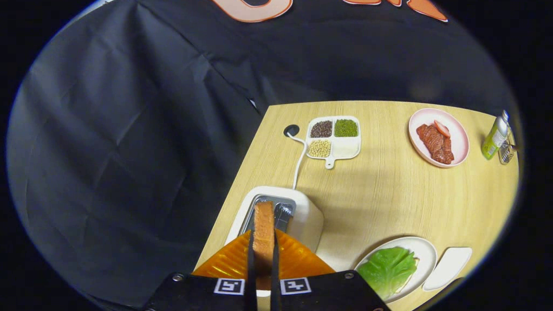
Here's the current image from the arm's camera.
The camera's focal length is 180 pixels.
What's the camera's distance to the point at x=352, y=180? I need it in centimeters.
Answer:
40.8
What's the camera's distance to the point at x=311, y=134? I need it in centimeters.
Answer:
53.2
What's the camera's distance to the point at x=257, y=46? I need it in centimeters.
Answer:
60.4
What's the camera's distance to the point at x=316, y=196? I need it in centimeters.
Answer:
42.1
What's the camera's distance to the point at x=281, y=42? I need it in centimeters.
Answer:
54.4
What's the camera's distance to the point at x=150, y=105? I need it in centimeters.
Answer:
60.7
